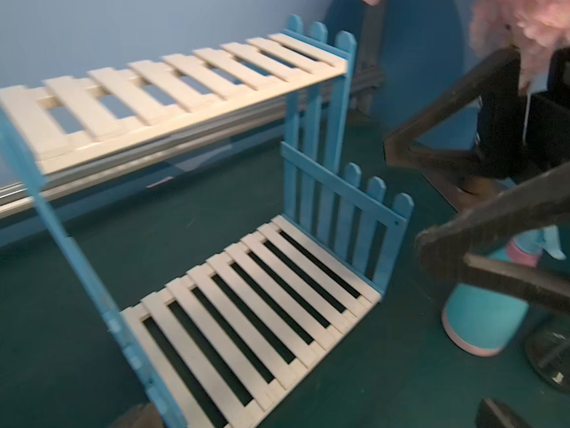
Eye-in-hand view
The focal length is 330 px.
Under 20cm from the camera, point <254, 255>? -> no
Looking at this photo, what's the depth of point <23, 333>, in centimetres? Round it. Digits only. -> 41
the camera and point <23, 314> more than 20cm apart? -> yes
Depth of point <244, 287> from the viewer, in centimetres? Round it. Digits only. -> 44
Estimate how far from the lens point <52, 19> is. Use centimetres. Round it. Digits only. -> 47
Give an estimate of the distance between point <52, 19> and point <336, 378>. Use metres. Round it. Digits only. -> 0.56
